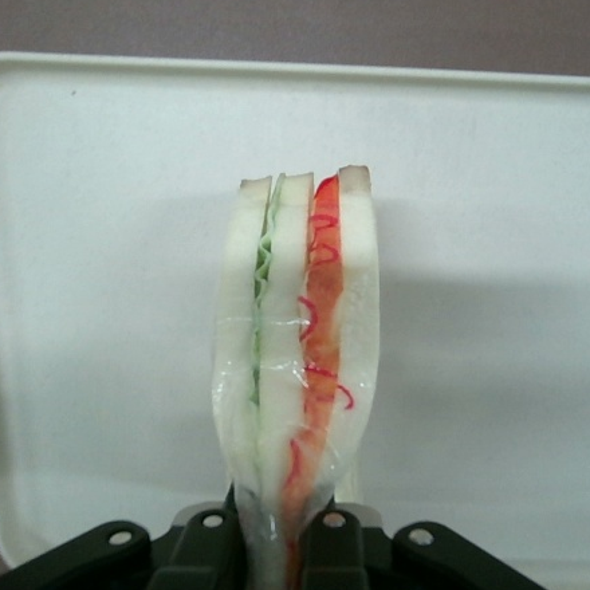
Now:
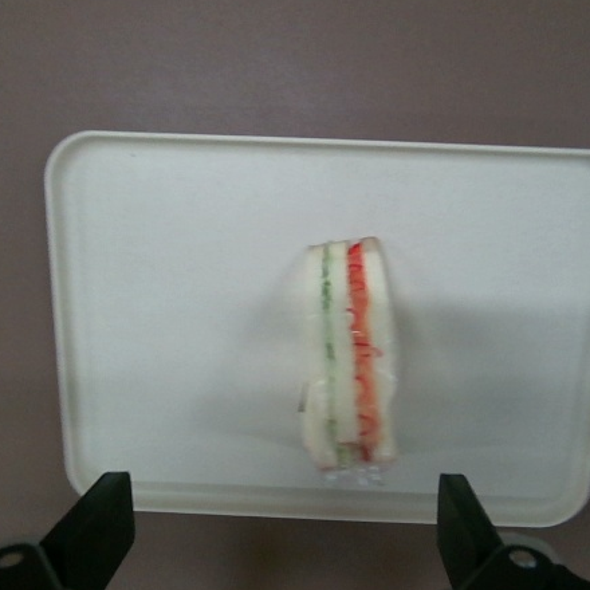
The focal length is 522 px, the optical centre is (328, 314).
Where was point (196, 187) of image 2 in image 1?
[168, 139]
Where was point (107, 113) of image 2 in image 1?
[34, 27]
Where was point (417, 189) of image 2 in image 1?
[487, 144]
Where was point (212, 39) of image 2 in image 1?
out of view
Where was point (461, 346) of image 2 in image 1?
[540, 365]
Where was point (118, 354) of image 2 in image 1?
[62, 378]
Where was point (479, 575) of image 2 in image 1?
on the gripper
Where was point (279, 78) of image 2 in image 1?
out of view
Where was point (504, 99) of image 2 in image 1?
out of view
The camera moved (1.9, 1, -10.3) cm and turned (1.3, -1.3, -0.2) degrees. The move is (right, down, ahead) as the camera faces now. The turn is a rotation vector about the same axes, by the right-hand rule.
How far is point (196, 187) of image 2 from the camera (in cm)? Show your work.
Match in image 1: (168, 139)
Lens distortion: small
Without the rotation = (168, 139) rotated by (-1.3, 1.3, 0.2) degrees = (183, 153)
Parallax in y = 153 - 187 = -34 px
Pixels from centre = 153 - 314 = -161 px
Depth = (focal length * move down - pixels from centre * move ahead) / parallax = (522 * 1 - (-161) * (-10.3)) / (-34) = (522 - 1658.3) / (-34) = -1136.3 / (-34) = 33.4 cm
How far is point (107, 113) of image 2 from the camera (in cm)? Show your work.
Match in image 1: (34, 27)
Lens distortion: small
Without the rotation = (34, 27) rotated by (-1.3, 1.3, 0.2) degrees = (54, 45)
Parallax in y = 45 - 113 = -68 px
Pixels from centre = 45 - 314 = -269 px
Depth = (focal length * move down - pixels from centre * move ahead) / parallax = (522 * 1 - (-269) * (-10.3)) / (-68) = (522 - 2770.7) / (-68) = -2248.7 / (-68) = 33.1 cm
